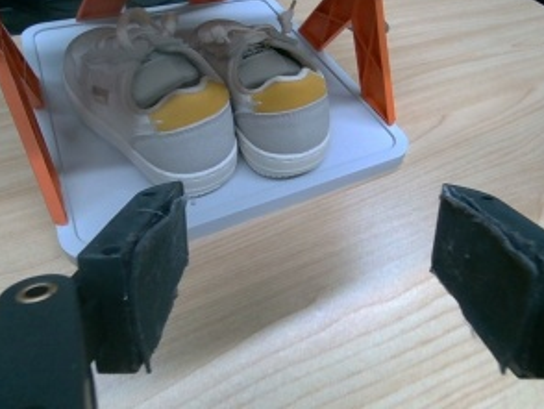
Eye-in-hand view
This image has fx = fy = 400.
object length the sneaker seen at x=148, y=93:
12.8 centimeters
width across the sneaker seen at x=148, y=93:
8.2 centimeters
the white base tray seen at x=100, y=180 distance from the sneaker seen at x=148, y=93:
7.0 centimeters
